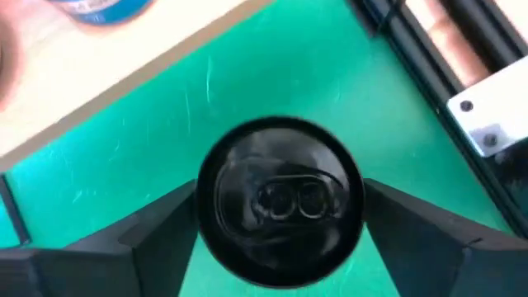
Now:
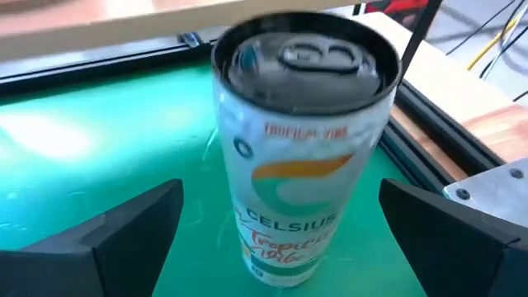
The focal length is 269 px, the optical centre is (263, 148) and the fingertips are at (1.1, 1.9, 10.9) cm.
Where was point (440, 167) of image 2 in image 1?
[448, 68]
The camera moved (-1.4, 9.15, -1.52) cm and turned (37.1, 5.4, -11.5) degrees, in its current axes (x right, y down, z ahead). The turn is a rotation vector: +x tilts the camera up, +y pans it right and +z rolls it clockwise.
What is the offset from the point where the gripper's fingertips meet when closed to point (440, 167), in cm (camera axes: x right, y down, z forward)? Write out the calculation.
Same point in image 1: (448, 68)
Lens distortion: small
Corrected for the turn = (448, 68) rotated by (-37.1, -5.4, 11.5) degrees = (417, 285)
Shift in y = 285 - 167 = 118 px
Pixels from centre = 285 - 148 = 137 px
Depth = (focal length * move down - pixels from centre * move ahead) / shift = (269 * 9.15 - 137 * (-1.52)) / 118 = (2461.35 - (-208.24)) / 118 = 2669.59 / 118 = 22.6 cm
Right of the camera: about 15.0 cm
Down from the camera: about 1.7 cm
From the fingertips = (right, down, depth) - fingertips = (15.0, 1.7, 22.6) - (1.1, 1.9, 10.9) = (13.9, -0.2, 11.7) cm
Between the fingers? no
